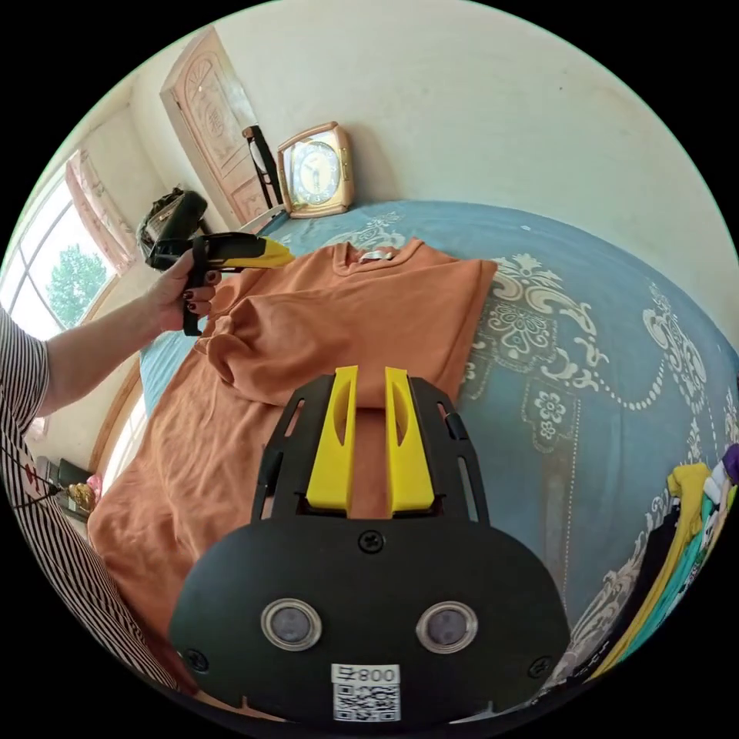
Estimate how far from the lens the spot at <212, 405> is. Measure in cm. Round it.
about 31 cm
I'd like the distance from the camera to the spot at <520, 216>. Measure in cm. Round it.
about 40 cm
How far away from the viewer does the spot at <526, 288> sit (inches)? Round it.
about 11 in
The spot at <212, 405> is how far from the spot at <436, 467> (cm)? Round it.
about 38 cm
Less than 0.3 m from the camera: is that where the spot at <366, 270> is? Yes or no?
no
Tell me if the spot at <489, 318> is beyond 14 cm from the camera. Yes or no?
yes
